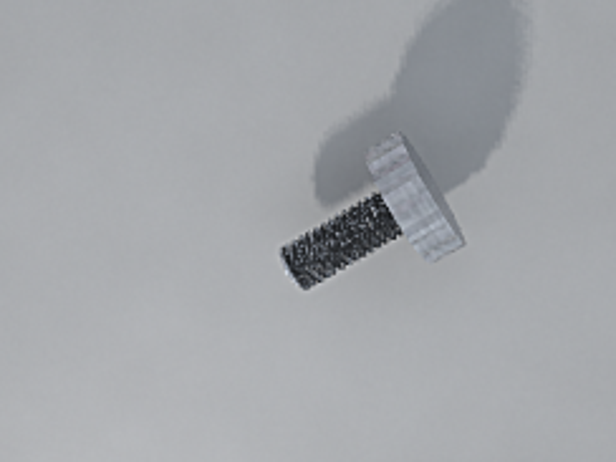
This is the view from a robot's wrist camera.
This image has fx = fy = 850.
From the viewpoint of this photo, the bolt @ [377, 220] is 183 mm away.
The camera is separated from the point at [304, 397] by 219 mm.
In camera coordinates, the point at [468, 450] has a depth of 221 mm.
